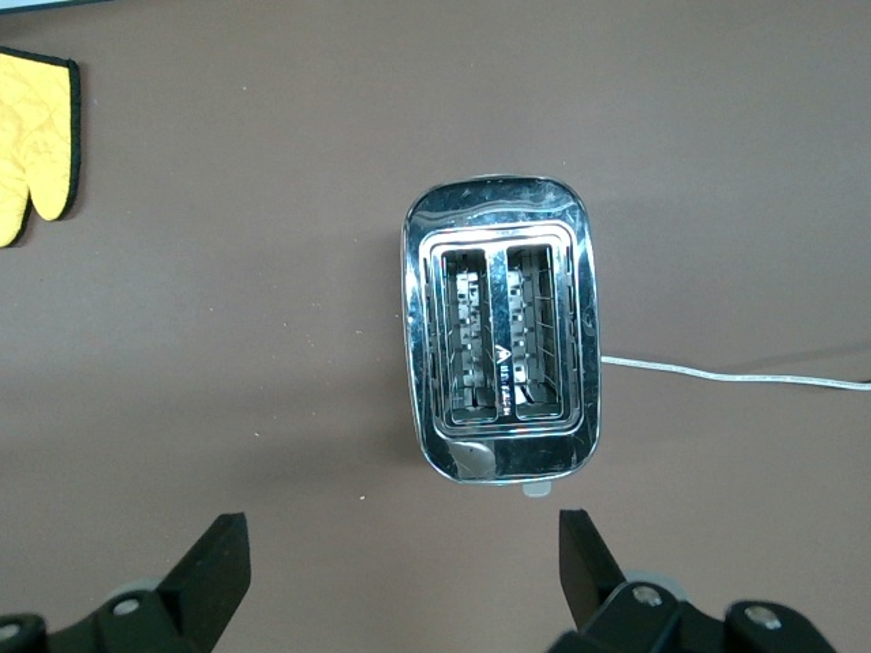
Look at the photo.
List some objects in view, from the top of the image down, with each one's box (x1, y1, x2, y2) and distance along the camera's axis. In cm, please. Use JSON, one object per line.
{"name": "yellow oven mitt", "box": [0, 48, 80, 248], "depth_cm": 58.7}
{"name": "silver toaster", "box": [403, 175, 600, 487], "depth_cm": 41.4}

